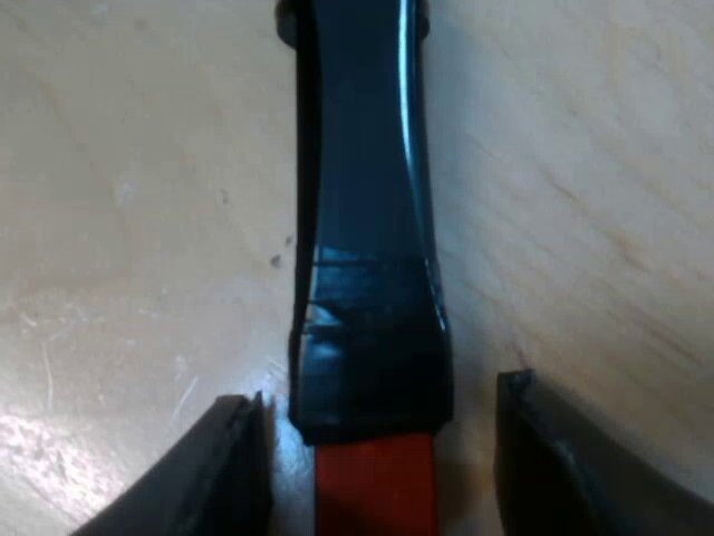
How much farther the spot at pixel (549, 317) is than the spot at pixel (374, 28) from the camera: three centimetres.
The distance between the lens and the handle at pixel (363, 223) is ten centimetres.
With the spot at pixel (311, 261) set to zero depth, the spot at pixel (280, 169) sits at three centimetres.
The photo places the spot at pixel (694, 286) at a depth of thirteen centimetres.
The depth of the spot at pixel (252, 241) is thirteen centimetres.
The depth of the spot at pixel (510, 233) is thirteen centimetres.
